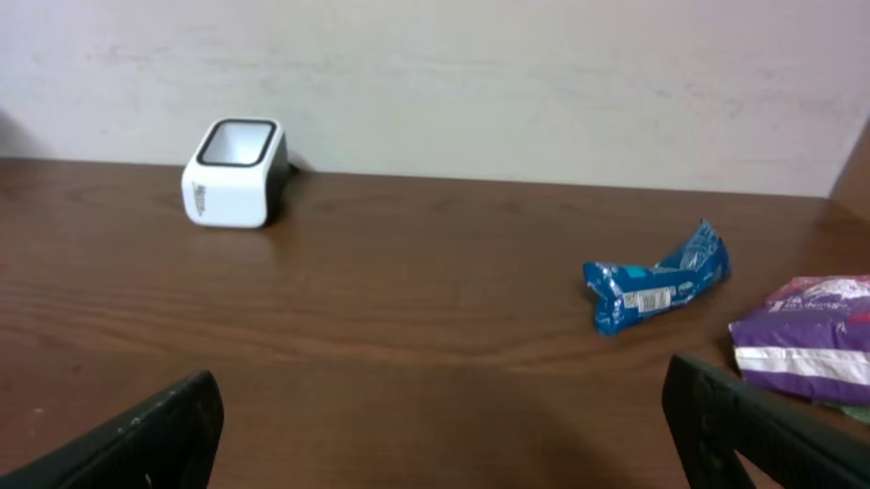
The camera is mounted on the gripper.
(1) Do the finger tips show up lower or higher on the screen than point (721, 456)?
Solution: Higher
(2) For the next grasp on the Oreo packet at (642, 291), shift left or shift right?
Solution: Right
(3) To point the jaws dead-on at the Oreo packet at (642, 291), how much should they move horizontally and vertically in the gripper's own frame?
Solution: Right 6.7 inches, then down 4.5 inches
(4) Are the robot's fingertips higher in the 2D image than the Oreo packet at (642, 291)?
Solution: No
